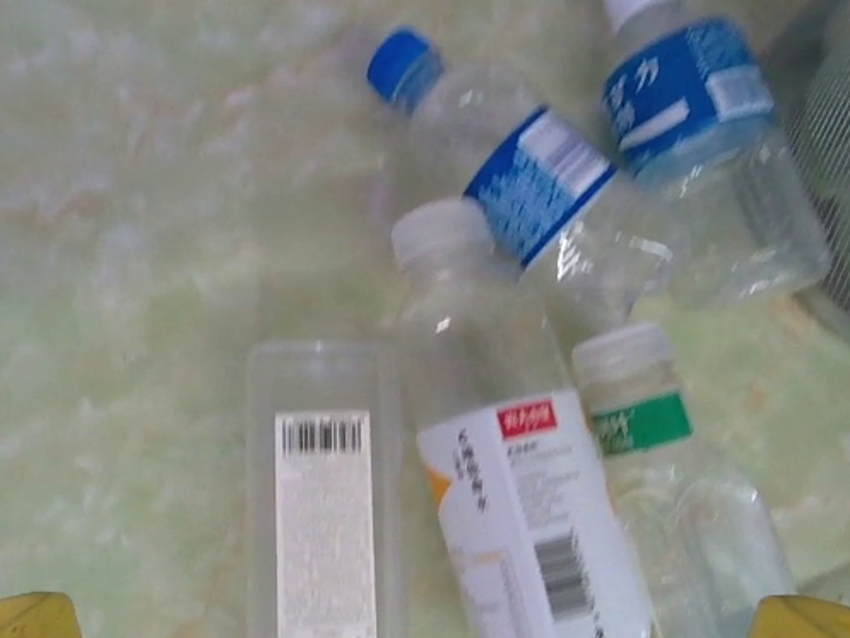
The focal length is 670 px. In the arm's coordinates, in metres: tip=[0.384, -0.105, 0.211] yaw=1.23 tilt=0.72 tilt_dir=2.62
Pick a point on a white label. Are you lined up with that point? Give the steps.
White label: pixel (322, 599)
Spot straight below the gripper: (350, 539)
Offset right in the image ~ -0.010 m
Offset up in the image ~ -0.020 m
Image right, in the arm's axes = (cos(yaw), sin(yaw)) = (cos(1.23), sin(1.23)) = (0.334, 0.942)
Image up, in the arm's axes = (-sin(yaw), cos(yaw)) = (-0.942, 0.334)
Move = offset right * image right + offset up * image up = -0.010 * (0.334, 0.942) + (-0.020) * (-0.942, 0.334) = (0.015, -0.016) m
Goal = tip + move = (0.384, -0.105) + (0.015, -0.016) = (0.399, -0.121) m
Length of the move = sqrt(0.015**2 + (-0.016)**2) = 0.022 m
Lined up (within 0.02 m)? 0.022 >= 0.02, so no
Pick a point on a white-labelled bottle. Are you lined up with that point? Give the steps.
White-labelled bottle: pixel (529, 541)
Spot straight below the gripper: (350, 539)
Offset right in the image ~ 0.061 m
Offset up in the image ~ -0.001 m
Image right, in the arm's axes = (cos(yaw), sin(yaw)) = (cos(1.23), sin(1.23)) = (0.334, 0.942)
Image up, in the arm's axes = (-sin(yaw), cos(yaw)) = (-0.942, 0.334)
Move = offset right * image right + offset up * image up = 0.061 * (0.334, 0.942) + (-0.001) * (-0.942, 0.334) = (0.021, 0.057) m
Goal = tip + move = (0.384, -0.105) + (0.021, 0.057) = (0.405, -0.048) m
Length of the move = sqrt(0.021**2 + 0.057**2) = 0.061 m
Lined up (within 0.02 m)? 0.061 >= 0.02, so no
